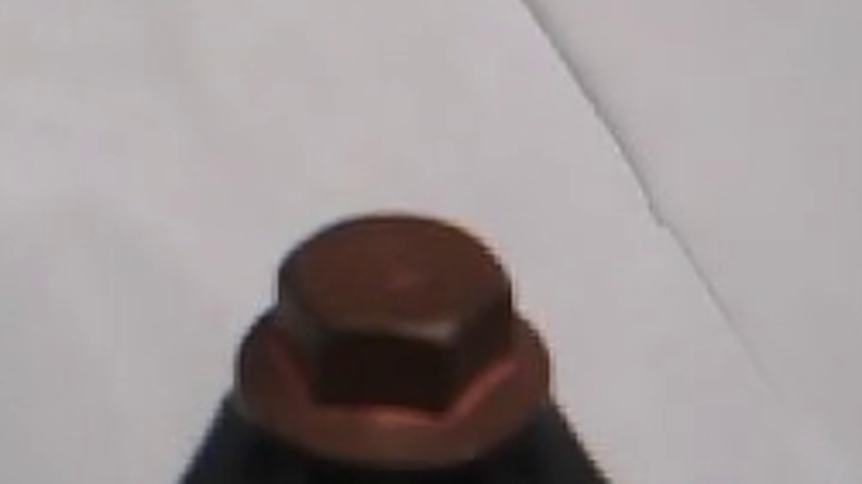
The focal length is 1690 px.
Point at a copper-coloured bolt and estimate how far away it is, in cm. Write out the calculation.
Location: (389, 355)
Opposite edges: (393, 217), (393, 465)
Apparent size = 465 − 217 = 248 px
True size ≈ 1.6 cm
Depth = focal length × true size ÷ apparent size = 1690 × 1.6 ÷ 248 = 10.9 cm
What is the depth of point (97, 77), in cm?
56.9
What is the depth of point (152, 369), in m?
0.513
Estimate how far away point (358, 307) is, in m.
0.101
